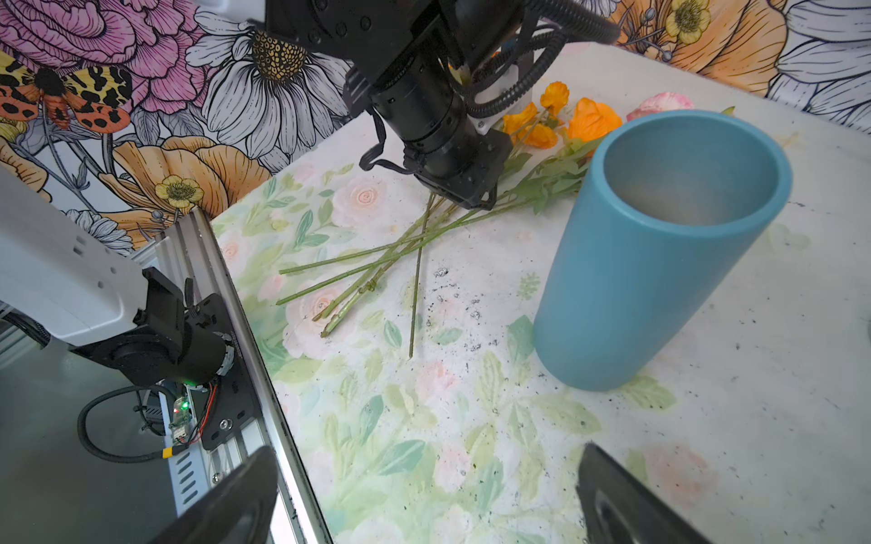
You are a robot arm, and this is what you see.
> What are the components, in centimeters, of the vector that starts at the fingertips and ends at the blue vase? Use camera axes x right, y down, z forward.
[13.7, -10.2, 6.4]
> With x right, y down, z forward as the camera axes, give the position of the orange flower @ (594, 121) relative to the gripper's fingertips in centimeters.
[20.8, -24.3, 28.2]
